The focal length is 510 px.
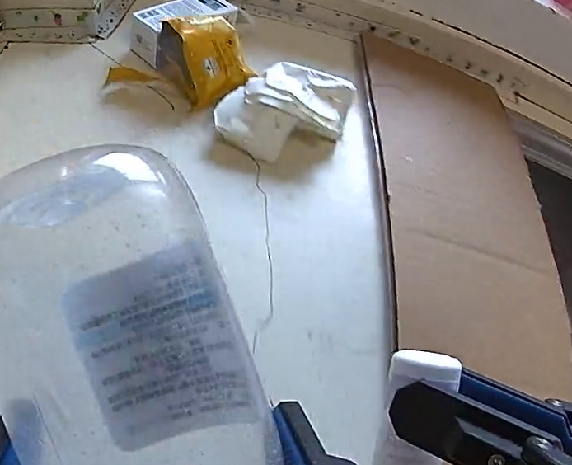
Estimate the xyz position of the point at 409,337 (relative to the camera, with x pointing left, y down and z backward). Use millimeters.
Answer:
(-73, 58, -286)

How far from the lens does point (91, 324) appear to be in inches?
3.03

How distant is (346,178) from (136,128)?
0.15 metres

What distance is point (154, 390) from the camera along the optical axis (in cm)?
7.8

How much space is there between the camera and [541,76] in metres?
0.51

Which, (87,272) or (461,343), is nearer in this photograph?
(87,272)

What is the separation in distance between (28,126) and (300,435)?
0.958 feet

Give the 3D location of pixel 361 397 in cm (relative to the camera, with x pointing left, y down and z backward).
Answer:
(-4.3, 8.6, -26.2)

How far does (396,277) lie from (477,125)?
0.705 ft

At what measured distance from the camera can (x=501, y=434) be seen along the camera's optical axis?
12.8 centimetres

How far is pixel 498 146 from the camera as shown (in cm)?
43.6

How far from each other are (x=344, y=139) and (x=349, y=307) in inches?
5.60

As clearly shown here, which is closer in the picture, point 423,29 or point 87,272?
point 87,272

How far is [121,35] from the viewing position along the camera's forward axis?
1.278ft

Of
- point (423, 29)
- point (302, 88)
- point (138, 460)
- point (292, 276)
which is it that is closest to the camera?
point (138, 460)

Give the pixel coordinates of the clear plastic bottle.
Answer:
(124, 337)

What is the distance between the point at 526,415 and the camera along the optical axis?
14.6cm

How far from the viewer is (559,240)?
0.57m
